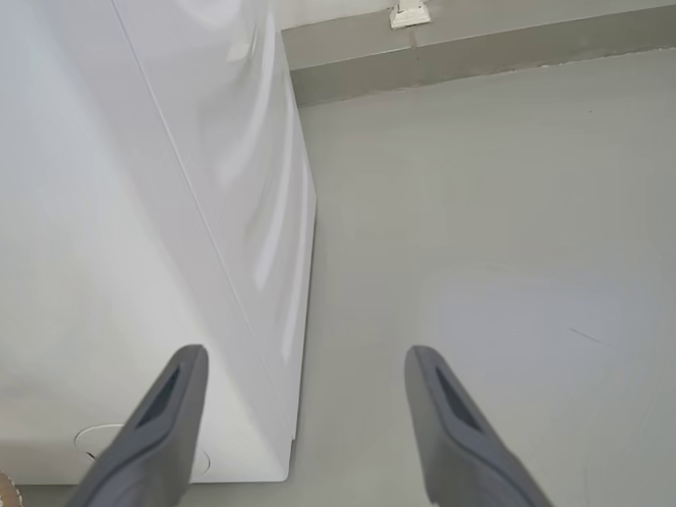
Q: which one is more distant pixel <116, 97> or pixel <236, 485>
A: Farther: pixel <236, 485>
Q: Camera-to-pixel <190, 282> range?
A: About 257 mm.
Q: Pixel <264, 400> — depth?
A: Roughly 365 mm.
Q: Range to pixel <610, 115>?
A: About 736 mm from the camera.
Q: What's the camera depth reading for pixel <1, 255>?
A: Approximately 232 mm.
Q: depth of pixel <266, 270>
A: I'd say 400 mm.
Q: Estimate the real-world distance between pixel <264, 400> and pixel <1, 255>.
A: 205 mm
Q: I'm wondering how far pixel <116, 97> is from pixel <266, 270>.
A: Roughly 217 mm in a straight line.
